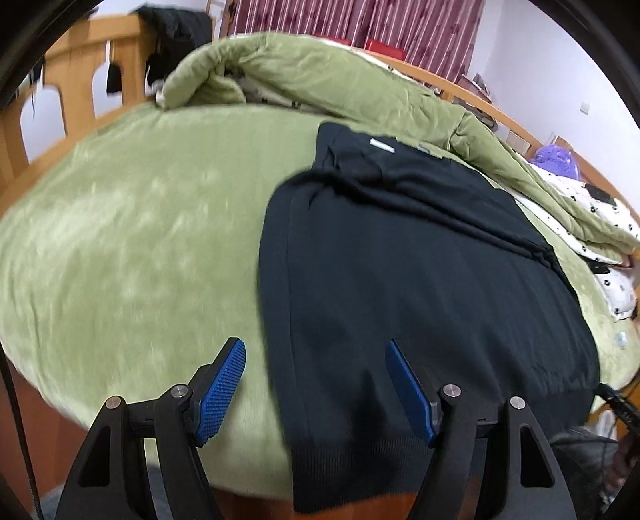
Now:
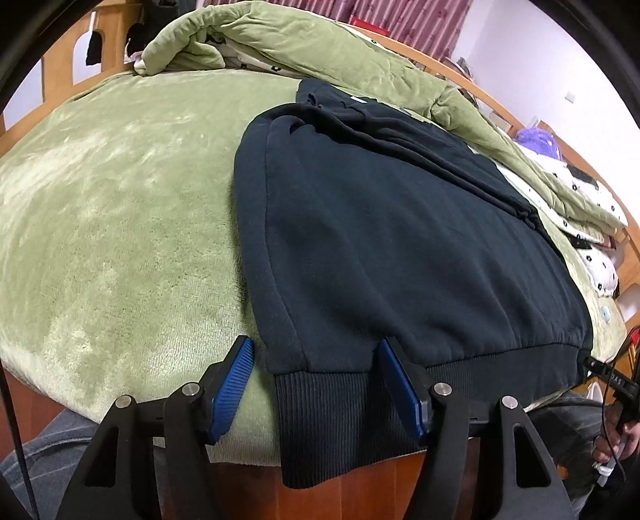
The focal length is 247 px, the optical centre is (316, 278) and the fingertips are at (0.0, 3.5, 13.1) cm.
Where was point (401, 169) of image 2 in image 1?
[417, 228]
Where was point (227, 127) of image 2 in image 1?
[250, 192]
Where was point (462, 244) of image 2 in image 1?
[464, 318]
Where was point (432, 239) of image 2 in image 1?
[436, 320]
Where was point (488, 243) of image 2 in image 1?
[495, 302]
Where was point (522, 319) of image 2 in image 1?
[515, 379]
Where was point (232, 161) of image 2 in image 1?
[257, 244]
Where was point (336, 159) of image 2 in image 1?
[354, 233]
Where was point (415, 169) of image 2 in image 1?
[430, 225]
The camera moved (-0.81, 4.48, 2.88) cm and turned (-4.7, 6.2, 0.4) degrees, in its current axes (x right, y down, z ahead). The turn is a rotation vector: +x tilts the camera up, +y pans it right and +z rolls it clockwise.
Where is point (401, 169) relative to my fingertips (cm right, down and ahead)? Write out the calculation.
Same point in image 1: (417, 228)
Lens distortion: too large to triangulate
Depth ≈ 24.1 cm
Right of the camera ≈ 9.4 cm
Down from the camera ≈ -12.0 cm
Offset = (right, down, depth) − fingertips = (9.4, -12.0, 24.1) − (0.0, 3.5, 13.1) = (9.4, -15.5, 11.0) cm
Is that point where the fingertips would close? no
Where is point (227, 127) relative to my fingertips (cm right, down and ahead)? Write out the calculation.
Same point in image 1: (250, 192)
Lens distortion: too large to triangulate
Depth ≈ 22.3 cm
Right of the camera ≈ -9.9 cm
Down from the camera ≈ -16.7 cm
Offset = (right, down, depth) − fingertips = (-9.9, -16.7, 22.3) − (0.0, 3.5, 13.1) = (-9.9, -20.2, 9.2) cm
Is that point where the fingertips would close? no
